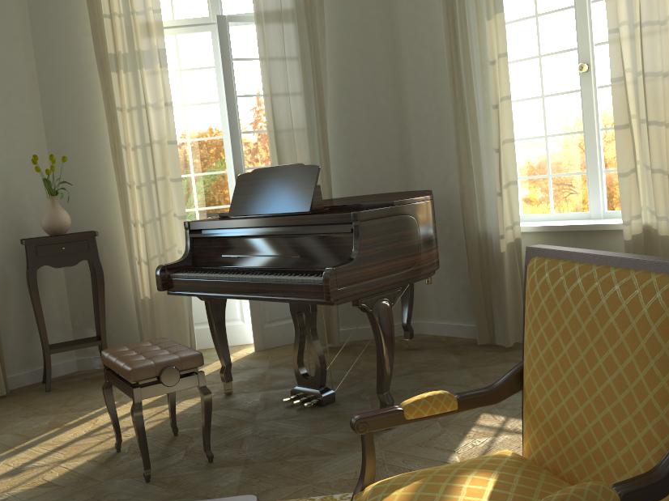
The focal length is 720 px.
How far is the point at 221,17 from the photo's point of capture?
18.4ft

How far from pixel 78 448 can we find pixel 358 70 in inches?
135

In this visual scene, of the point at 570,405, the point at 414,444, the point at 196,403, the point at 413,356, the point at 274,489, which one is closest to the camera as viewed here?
the point at 570,405

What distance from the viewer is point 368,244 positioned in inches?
141

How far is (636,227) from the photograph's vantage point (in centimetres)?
440

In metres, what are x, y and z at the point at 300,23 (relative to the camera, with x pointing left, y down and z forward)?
(0.26, -1.73, 5.45)

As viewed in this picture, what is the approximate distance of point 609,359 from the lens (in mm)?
1605

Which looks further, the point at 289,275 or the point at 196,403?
the point at 196,403

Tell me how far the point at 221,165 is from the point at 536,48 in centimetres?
268

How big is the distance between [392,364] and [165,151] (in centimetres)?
282

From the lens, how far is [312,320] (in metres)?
4.28

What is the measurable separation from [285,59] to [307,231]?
7.07 feet

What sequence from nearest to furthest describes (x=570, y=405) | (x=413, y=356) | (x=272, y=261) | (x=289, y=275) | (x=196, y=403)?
(x=570, y=405), (x=289, y=275), (x=272, y=261), (x=196, y=403), (x=413, y=356)

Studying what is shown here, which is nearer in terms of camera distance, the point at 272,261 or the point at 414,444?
the point at 414,444

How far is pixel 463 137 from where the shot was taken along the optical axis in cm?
512

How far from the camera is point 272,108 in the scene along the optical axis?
214 inches

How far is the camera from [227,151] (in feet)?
19.7

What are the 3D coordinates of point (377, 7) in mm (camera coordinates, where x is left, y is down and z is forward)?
(-336, -1918, 5634)

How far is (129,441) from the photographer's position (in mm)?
4024

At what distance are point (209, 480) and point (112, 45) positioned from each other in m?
3.52

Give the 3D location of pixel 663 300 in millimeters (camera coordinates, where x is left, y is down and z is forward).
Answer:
(-672, 102, 1453)

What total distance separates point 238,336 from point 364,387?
6.26 ft

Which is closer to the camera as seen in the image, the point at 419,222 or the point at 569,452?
the point at 569,452
